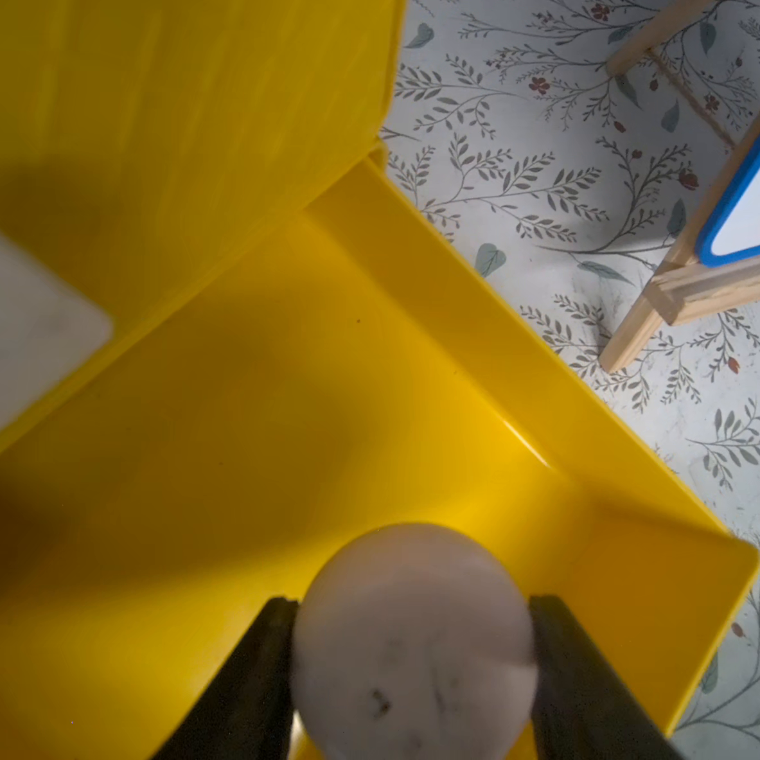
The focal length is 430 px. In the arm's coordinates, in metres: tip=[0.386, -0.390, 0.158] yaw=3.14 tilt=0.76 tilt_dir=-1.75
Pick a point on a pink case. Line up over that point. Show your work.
Pink case: at (412, 663)
Spot straight below the gripper: (408, 618)
Offset right in the picture: about -0.003 m
Offset up in the picture: about -0.001 m
Picture right, in the arm's axes = (cos(yaw), sin(yaw)) = (cos(3.14), sin(3.14)) = (-1.000, 0.002)
Picture up, in the arm's axes = (-sin(yaw), cos(yaw)) = (-0.002, -1.000)
Move = offset right * picture right + offset up * picture up = -0.003 * (-1.000, 0.002) + (-0.001) * (-0.002, -1.000) = (0.003, 0.001) m
New position = tip + move = (0.386, -0.390) + (0.003, 0.001) = (0.389, -0.389) m
Length of the move = sqrt(0.003^2 + 0.001^2) = 0.003 m
Lined up before moving (within 0.02 m)? 0.003 < 0.02, so yes
